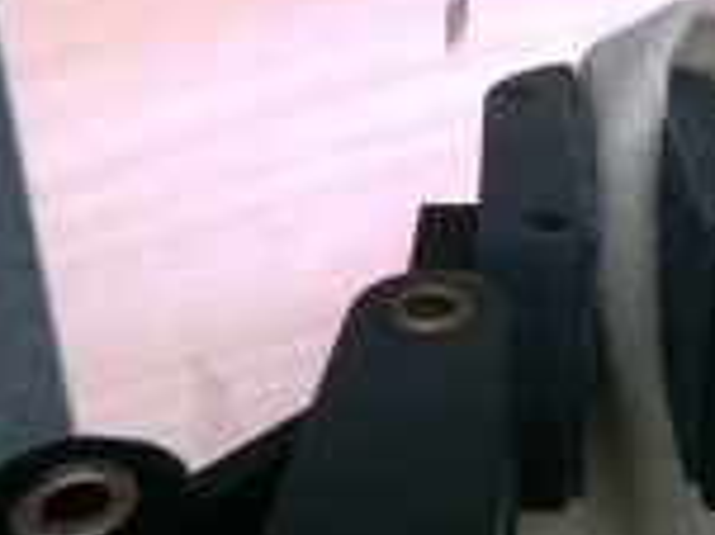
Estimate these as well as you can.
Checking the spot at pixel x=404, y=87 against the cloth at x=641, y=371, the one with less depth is the cloth at x=641, y=371.
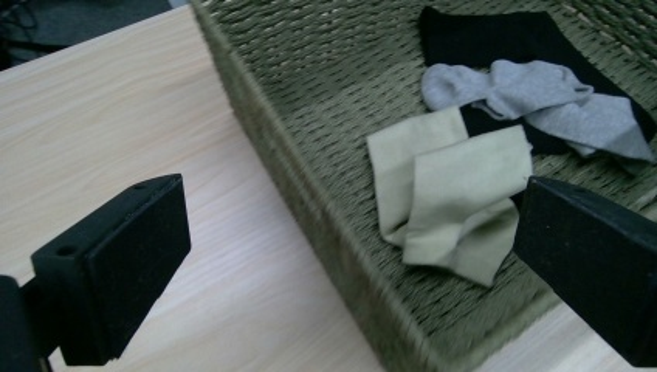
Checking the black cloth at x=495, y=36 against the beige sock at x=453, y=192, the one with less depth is the beige sock.
